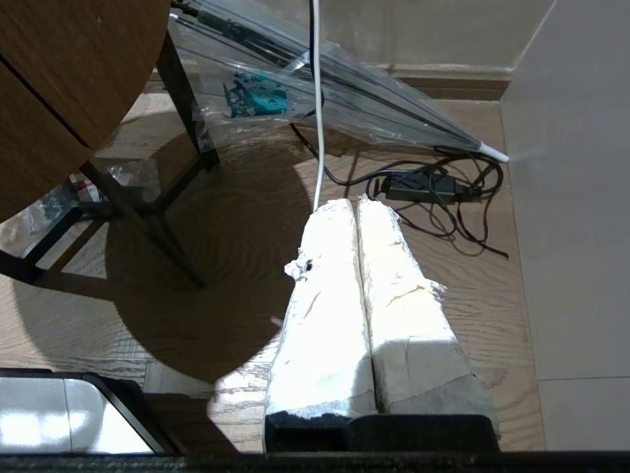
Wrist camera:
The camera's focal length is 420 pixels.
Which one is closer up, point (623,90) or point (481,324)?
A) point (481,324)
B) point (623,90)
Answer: B
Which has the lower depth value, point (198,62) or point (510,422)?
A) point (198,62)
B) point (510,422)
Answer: B
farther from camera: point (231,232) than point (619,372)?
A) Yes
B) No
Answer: A
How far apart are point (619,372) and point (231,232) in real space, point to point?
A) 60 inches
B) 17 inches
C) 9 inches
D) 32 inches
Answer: B
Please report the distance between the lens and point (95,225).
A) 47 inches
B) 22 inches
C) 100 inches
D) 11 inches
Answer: B
